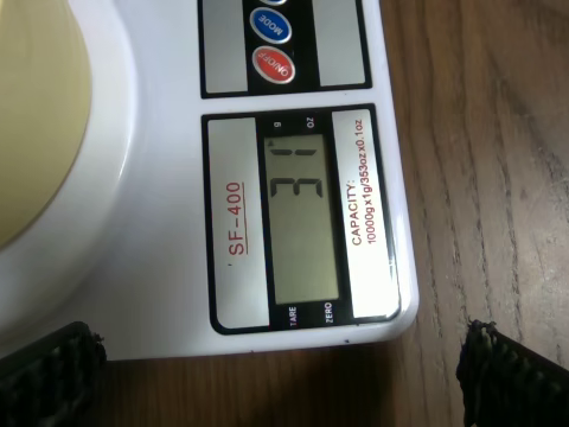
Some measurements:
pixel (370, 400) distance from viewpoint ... 12 cm.
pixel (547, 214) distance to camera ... 13 cm.
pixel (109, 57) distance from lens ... 12 cm.
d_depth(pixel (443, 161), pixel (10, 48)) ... 6 cm.
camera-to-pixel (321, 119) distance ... 12 cm.
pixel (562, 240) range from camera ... 13 cm.
